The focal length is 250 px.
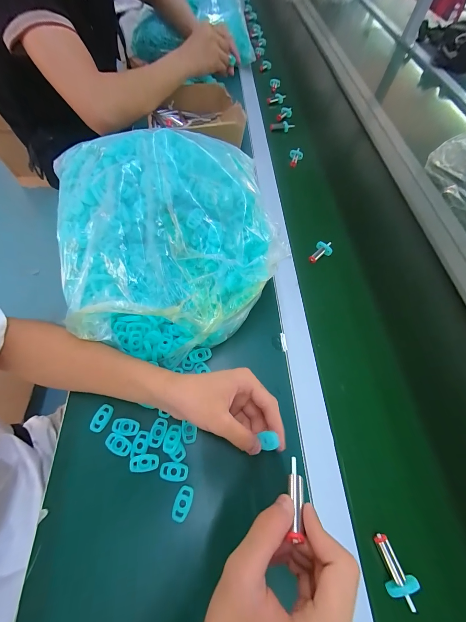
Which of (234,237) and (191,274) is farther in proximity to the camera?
(234,237)

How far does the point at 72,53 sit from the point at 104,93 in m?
0.066

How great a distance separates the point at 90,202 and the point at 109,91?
13.51 inches

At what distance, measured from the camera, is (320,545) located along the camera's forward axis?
166mm

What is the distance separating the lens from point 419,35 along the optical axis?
1.123 m

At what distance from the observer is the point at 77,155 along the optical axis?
38.1cm

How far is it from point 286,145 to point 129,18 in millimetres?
1090

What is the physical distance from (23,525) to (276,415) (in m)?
0.320

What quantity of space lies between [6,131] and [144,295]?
161.1cm

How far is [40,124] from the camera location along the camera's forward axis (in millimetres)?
577

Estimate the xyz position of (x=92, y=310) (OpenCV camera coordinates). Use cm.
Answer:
(-15.6, -0.1, 27.6)

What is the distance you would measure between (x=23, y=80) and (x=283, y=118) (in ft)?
2.016

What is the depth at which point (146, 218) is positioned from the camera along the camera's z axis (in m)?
0.356

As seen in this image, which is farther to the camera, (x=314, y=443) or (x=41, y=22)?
(x=41, y=22)

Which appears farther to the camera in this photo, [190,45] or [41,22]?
[190,45]

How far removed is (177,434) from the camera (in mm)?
306

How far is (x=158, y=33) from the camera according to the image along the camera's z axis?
0.742m

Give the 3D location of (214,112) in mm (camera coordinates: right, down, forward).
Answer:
(-47, -518, 650)

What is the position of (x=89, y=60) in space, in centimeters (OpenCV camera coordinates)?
(-27.1, -47.2, 46.9)

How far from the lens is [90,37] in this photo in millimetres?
618

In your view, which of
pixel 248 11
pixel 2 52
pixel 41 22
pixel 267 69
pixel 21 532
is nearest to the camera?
pixel 21 532

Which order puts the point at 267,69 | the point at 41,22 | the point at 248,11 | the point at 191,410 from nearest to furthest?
the point at 191,410, the point at 41,22, the point at 267,69, the point at 248,11

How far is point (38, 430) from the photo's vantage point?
1.313 feet
